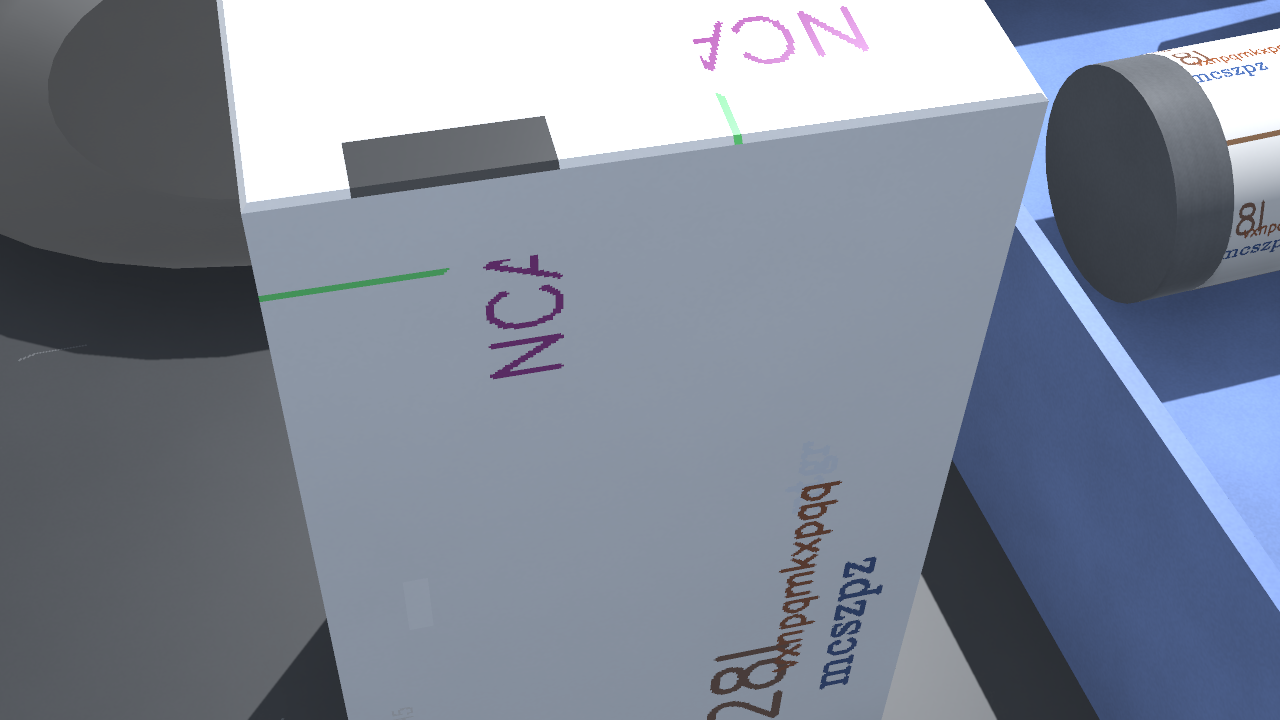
- greater camera distance (pixel [1097, 474], pixel [394, 714]): pixel [1097, 474]
- pixel [137, 344] range from camera: 39.7 centimetres
- pixel [201, 199] or pixel [1258, 520] nearer camera: pixel [1258, 520]
- range to pixel [254, 313]: 40.5 centimetres
- spatial distance pixel [137, 344] to pixel [394, 714]: 17.2 centimetres
